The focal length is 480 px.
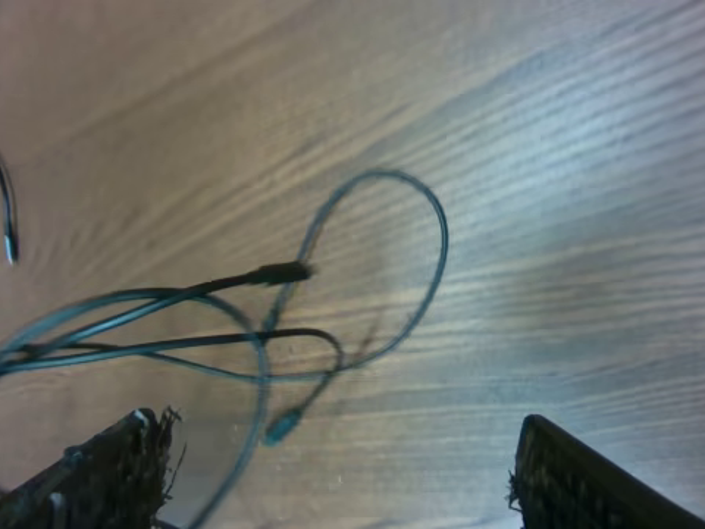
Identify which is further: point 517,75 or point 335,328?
point 335,328

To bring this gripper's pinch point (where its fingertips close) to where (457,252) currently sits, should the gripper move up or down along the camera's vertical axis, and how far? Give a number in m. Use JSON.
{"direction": "up", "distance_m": 0.042}

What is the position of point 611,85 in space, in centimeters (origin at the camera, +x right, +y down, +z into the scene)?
(14.9, -10.3, 27.3)

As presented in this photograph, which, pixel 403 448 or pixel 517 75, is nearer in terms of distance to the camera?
pixel 517 75

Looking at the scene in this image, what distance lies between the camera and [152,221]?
16.38 inches

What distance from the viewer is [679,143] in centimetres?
26.2

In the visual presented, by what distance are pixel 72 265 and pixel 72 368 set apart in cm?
10.4

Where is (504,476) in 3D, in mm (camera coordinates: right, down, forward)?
(100, 140, 314)

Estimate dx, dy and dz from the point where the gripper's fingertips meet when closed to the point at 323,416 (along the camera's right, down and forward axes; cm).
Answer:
(-2.1, 8.2, 26.9)

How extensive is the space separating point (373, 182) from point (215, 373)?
210 millimetres

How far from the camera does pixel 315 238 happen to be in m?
0.355

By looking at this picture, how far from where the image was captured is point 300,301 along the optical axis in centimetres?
36.3

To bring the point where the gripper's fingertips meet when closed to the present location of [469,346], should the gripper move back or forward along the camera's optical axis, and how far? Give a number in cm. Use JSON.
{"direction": "forward", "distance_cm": 22.1}

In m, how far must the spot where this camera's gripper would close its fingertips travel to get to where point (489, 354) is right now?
0.236

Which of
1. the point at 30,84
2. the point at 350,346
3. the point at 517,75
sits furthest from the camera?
the point at 30,84

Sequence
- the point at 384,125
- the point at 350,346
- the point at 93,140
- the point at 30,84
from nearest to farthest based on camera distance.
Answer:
the point at 384,125
the point at 350,346
the point at 93,140
the point at 30,84

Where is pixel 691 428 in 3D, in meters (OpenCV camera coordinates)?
(0.193, 0.093, 0.271)

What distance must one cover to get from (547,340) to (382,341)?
109 millimetres

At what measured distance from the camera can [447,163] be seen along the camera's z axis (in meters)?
0.313

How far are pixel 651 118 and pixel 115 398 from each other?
0.483 meters

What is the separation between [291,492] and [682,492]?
0.874ft

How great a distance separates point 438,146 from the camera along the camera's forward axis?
314 millimetres

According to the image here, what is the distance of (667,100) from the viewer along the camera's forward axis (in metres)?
0.263

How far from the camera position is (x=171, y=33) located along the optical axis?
15.47 inches

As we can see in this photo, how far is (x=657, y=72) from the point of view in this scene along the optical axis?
10.38 inches

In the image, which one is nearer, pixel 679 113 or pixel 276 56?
pixel 679 113

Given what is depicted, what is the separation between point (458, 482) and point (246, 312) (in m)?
0.202
